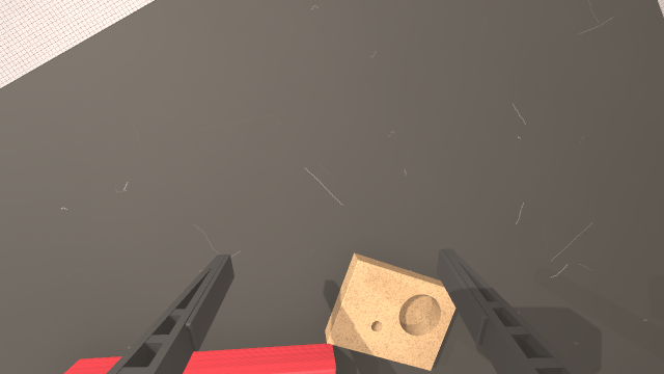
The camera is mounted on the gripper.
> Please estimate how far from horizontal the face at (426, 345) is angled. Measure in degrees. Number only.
0
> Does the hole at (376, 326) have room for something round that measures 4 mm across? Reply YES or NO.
YES
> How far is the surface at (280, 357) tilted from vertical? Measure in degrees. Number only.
0
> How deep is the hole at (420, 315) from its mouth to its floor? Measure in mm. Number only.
11
